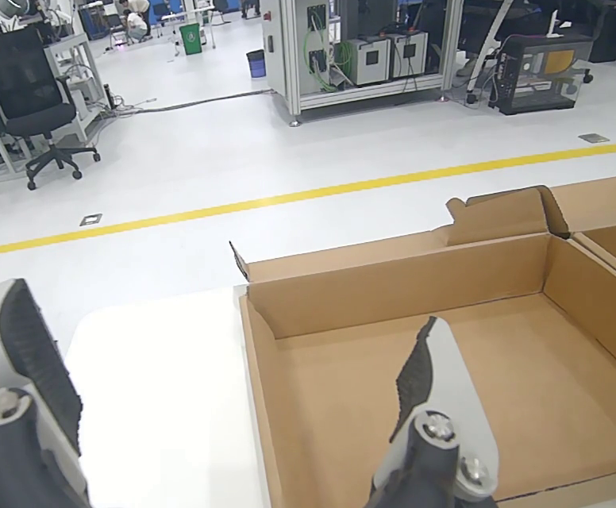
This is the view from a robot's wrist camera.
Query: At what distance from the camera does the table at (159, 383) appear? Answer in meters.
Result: about 0.358 meters
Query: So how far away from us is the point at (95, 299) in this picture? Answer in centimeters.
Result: about 153.4 centimeters
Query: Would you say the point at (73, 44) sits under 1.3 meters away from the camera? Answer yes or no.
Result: no
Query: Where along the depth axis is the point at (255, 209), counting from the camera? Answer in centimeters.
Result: about 207.7 centimeters
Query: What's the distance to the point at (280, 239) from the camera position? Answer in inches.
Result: about 72.9 inches
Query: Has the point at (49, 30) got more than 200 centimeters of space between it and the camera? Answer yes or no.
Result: yes
